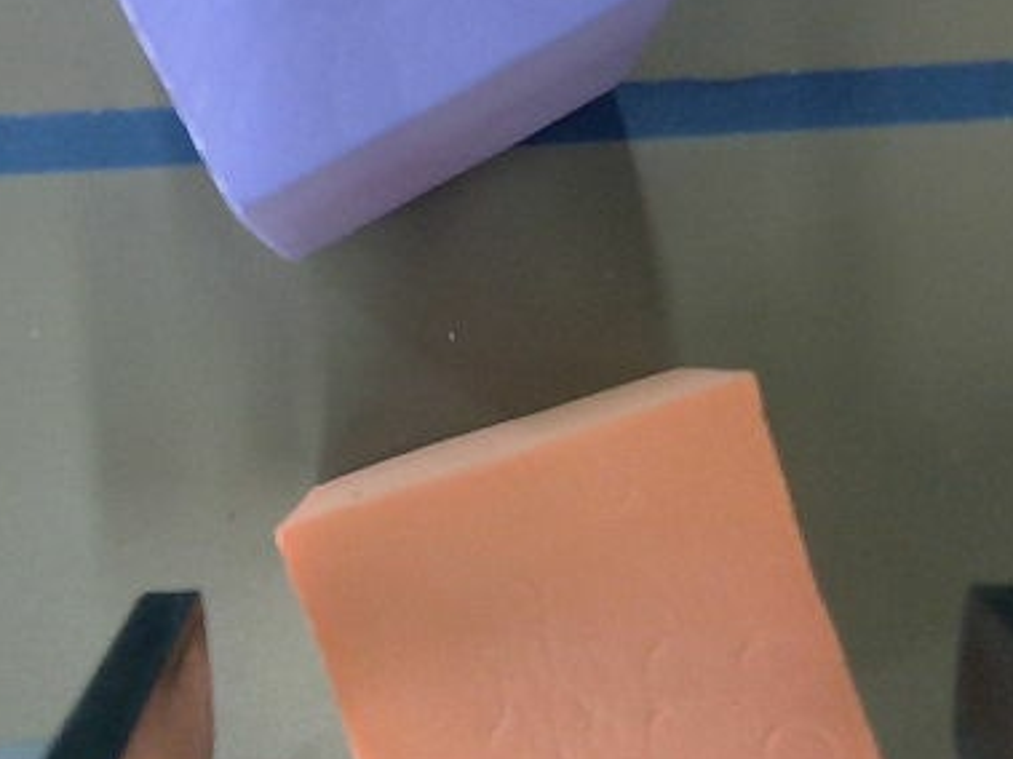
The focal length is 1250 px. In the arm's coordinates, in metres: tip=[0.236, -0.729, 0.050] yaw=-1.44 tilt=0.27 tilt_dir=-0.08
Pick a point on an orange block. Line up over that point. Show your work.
Orange block: pixel (616, 749)
Where the gripper would land: (582, 620)
Error right in the image ≈ 0.003 m
Error up in the image ≈ -0.011 m
Image right, in the arm's axes = (cos(yaw), sin(yaw)) = (cos(-1.44), sin(-1.44)) = (0.130, -0.991)
Image up, in the arm's axes = (-sin(yaw), cos(yaw)) = (0.991, 0.130)
Move = error right · image right + error up · image up = 0.003 · (0.130, -0.991) + (-0.011) · (0.991, 0.130) = (-0.011, -0.004) m
Goal = tip + move = (0.236, -0.729) + (-0.011, -0.004) = (0.225, -0.733) m
Length of the move = √((-0.011)² + (-0.004)²) = 0.012 m
Lined up to begin with (within 0.02 m)? 0.012 < 0.02, so yes
